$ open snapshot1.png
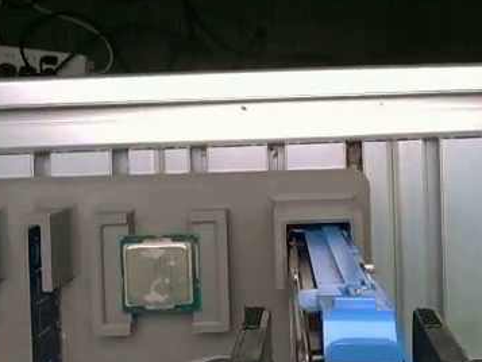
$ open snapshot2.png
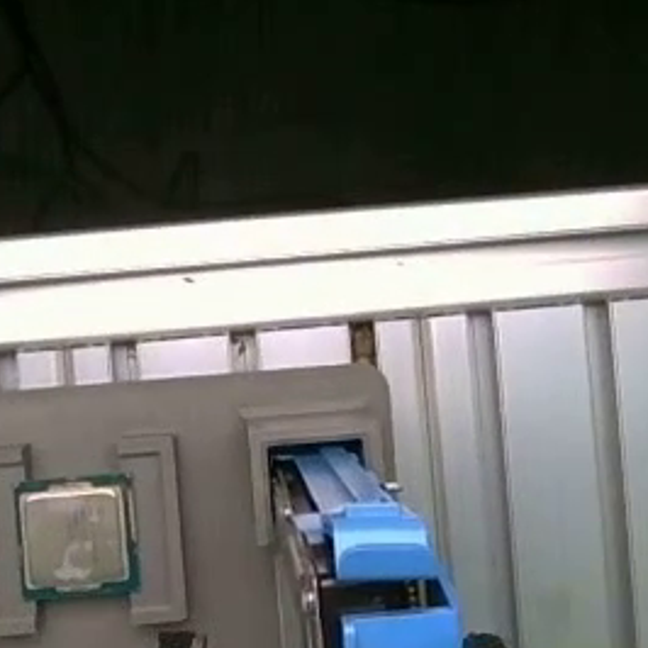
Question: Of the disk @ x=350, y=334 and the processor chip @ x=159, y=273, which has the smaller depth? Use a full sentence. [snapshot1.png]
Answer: Between the disk @ x=350, y=334 and the processor chip @ x=159, y=273, the one more in the foreground is the disk.

